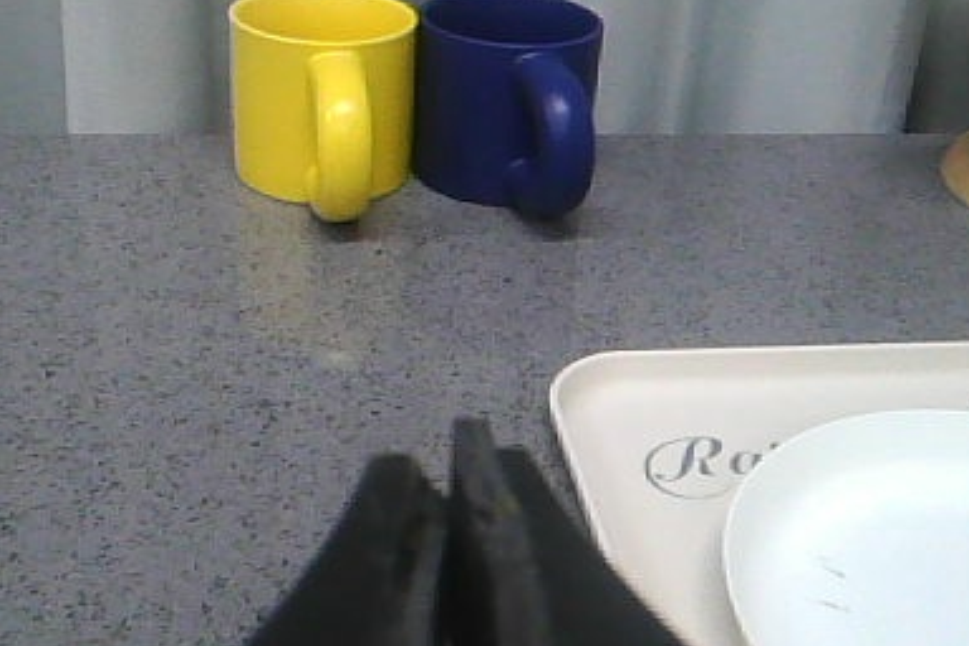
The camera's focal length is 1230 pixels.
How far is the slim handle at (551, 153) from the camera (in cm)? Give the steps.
True size ≈ 7.2 cm
Edge pixels: (547, 218), (558, 59)
Size in pixels = √((558 − 547)² + (218 − 59)²) = 159 px
Distance from the camera = focal length × true size ÷ size in pixels = 1230 × 7.2 ÷ 159 = 55.7 cm
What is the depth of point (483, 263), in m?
0.538
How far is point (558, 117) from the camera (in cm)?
53.4
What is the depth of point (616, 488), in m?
0.402
